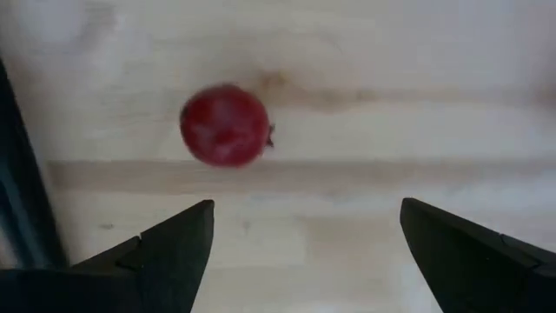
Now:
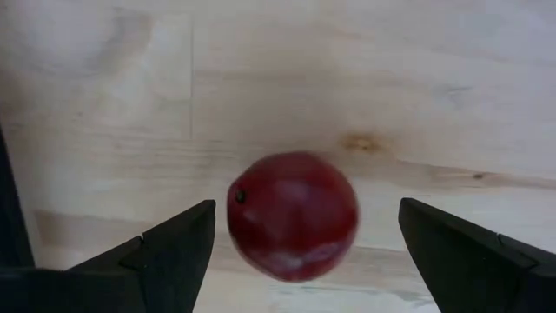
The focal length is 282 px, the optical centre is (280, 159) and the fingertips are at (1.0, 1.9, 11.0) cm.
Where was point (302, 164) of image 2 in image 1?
[226, 91]
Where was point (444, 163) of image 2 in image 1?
[329, 87]
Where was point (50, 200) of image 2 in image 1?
[60, 150]
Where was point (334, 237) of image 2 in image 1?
[248, 134]
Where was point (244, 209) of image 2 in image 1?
[190, 123]
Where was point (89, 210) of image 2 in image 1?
[90, 155]
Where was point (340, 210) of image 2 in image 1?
[252, 119]
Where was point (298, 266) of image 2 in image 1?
[227, 154]
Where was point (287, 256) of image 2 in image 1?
[220, 148]
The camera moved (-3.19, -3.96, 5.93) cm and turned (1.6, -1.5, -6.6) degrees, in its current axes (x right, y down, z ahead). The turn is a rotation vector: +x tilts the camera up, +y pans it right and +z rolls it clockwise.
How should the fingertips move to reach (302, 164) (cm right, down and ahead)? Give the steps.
In image 1: (226, 91)
Lens distortion: small
Corrected for the turn = (226, 91) rotated by (-1.6, 1.5, 6.6) degrees = (242, 94)
Shift in y = 94 − 164 = -70 px
Pixels from centre = 94 − 159 = -65 px
Depth = (focal length × move down − pixels from centre × move ahead) ÷ shift = (282 × (-3.96) − (-65) × 5.93) ÷ (-70) = (-1116.72 − (-385.45)) ÷ (-70) = -731.27 ÷ (-70) = 10.4 cm
Right of the camera = (x − centre x) × depth ÷ focal length = (302 − 280) × 10.4 ÷ 282 = 0.8 cm
Down from the camera = (y − centre y) × depth ÷ focal length = (164 − 159) × 10.4 ÷ 282 = 0.2 cm
From the fingertips = (right, down, depth) − fingertips = (0.8, 0.2, 10.4) − (1.0, 1.9, 11.0) = (-0.2, -1.7, -0.6) cm
Is that point where the fingertips would close? maybe
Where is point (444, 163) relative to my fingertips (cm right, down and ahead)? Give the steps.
In image 1: (329, 87)
Lens distortion: small
Corrected for the turn = (329, 87) rotated by (-1.6, 1.5, 6.6) degrees = (344, 101)
Shift in x = 344 − 444 = -100 px
Pixels from centre = 344 − 280 = 64 px
Depth = (focal length × move right − pixels from centre × move ahead) ÷ shift = (282 × (-3.19) − 64 × 5.93) ÷ (-100) = (-899.58 − 379.52) ÷ (-100) = -1279.1 ÷ (-100) = 12.8 cm
Right of the camera = (x − centre x) × depth ÷ focal length = (444 − 280) × 12.8 ÷ 282 = 7.4 cm
Down from the camera = (y − centre y) × depth ÷ focal length = (163 − 159) × 12.8 ÷ 282 = 0.2 cm
From the fingertips = (right, down, depth) − fingertips = (7.4, 0.2, 12.8) − (1.0, 1.9, 11.0) = (6.4, -1.7, 1.8) cm
Is that point where the fingertips would close? no
